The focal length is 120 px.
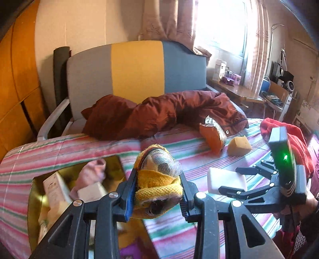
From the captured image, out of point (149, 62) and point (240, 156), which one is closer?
point (240, 156)

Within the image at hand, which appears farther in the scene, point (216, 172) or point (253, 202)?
point (216, 172)

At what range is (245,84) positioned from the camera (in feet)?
3.744

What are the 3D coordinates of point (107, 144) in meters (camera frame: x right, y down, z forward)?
(-0.152, 0.018, 0.359)

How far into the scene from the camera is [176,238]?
0.570 feet

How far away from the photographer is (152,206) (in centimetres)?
9.5

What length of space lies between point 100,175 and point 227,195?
0.844 ft

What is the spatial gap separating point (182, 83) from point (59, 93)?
103.0 cm

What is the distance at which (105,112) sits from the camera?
1.174ft

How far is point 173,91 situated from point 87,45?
89.6 cm

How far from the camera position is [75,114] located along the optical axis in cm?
81.5

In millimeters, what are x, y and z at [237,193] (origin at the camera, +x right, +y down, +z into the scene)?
(133, 90, 155)

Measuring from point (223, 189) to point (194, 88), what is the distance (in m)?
0.898

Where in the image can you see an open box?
[34,191]

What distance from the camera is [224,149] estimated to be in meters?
0.366

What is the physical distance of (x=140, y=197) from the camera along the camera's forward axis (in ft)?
0.264

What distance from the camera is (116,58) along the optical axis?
69.5 cm

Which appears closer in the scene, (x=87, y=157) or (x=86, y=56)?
(x=87, y=157)
